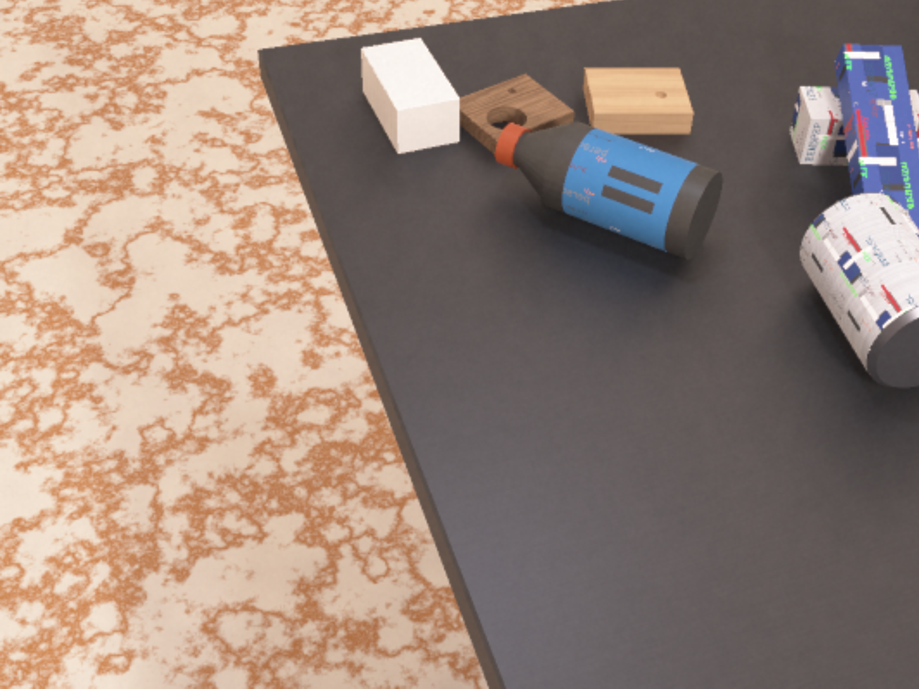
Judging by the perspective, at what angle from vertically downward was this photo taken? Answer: 45 deg.
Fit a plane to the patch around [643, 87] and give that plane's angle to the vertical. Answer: 90 deg.
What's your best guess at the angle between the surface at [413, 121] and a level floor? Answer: 90 deg.
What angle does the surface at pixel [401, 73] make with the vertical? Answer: 90 deg.
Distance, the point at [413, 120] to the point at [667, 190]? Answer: 205 mm.
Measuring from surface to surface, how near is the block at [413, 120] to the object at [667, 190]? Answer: 50 mm.
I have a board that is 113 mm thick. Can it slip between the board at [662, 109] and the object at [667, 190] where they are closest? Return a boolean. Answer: False
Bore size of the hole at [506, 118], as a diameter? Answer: 31 mm.
